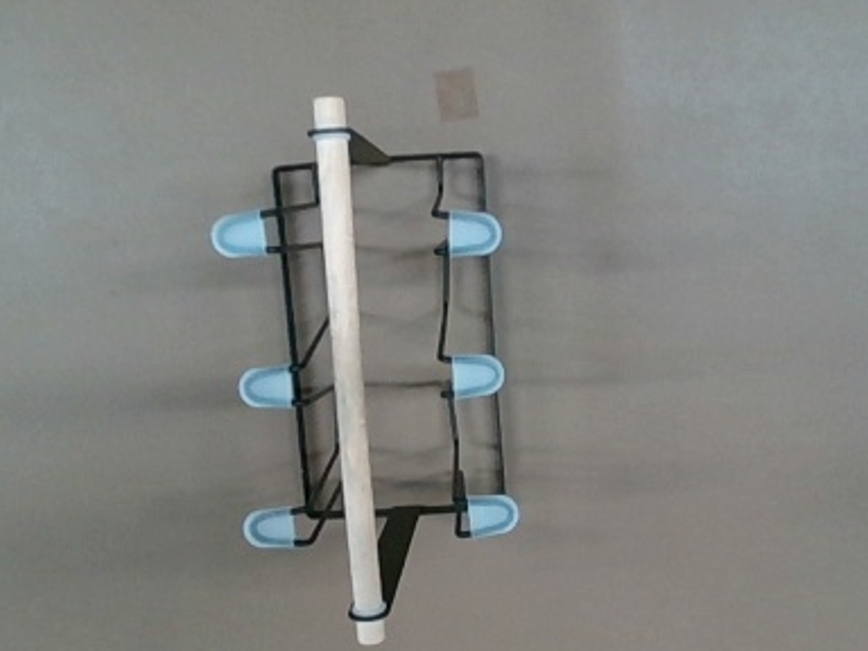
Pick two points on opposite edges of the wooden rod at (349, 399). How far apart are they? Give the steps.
True span ≈ 24.6 cm
Edges: (328, 97), (366, 645)
Apparent span = √((366 - 328)² + (645 - 97)²) = 549 px
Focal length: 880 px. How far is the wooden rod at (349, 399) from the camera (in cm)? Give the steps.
Distance from the camera = focal length · true span / apparent span = 880 · 24.6 / 549 = 39.4 cm
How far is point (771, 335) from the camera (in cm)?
55.7
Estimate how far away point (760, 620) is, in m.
0.59
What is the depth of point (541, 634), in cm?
59.5
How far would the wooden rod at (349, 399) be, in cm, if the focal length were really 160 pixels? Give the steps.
Distance from the camera = focal length · true span / apparent span = 160 · 24.6 / 549 = 7.2 cm
